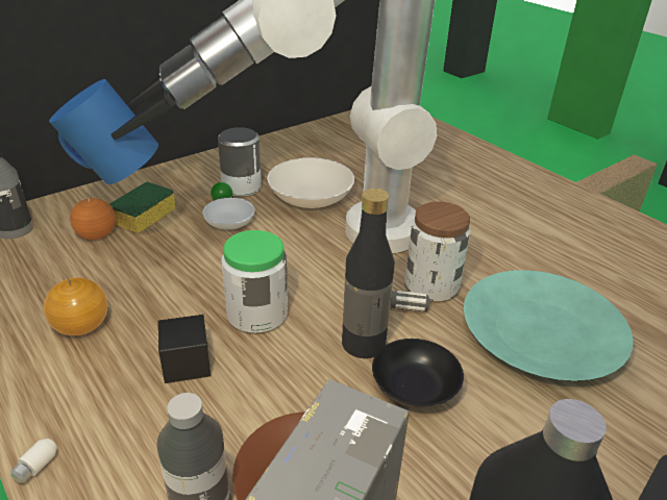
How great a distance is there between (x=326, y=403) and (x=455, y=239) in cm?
50.9

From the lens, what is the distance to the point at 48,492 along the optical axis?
2.071 feet

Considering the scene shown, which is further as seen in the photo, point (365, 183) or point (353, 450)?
point (365, 183)

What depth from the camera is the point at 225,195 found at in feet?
3.565

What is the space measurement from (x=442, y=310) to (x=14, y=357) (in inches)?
22.86

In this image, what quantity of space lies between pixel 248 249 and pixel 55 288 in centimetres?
25.7

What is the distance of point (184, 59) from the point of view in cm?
74.5

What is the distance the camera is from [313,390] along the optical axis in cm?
75.5

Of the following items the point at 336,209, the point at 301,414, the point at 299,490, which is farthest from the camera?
the point at 336,209

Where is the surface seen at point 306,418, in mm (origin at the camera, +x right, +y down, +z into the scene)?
(-16, 100, 361)

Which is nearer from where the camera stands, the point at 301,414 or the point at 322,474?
the point at 322,474

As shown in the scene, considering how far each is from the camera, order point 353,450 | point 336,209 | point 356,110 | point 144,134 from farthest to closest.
point 336,209, point 356,110, point 144,134, point 353,450

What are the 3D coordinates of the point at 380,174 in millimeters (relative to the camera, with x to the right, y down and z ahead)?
(73, -117, 942)

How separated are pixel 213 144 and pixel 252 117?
0.107 m

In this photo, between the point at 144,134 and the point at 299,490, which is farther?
the point at 144,134

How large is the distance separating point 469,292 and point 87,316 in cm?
52.5

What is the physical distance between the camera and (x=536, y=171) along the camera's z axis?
1253mm

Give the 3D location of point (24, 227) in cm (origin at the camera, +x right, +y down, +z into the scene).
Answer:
(-51.0, -3.7, 100.4)

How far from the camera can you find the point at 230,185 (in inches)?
43.96

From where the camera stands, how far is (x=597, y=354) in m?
0.808

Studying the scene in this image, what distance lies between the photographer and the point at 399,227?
999 mm

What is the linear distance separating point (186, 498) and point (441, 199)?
748mm

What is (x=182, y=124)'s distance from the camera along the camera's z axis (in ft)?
4.006
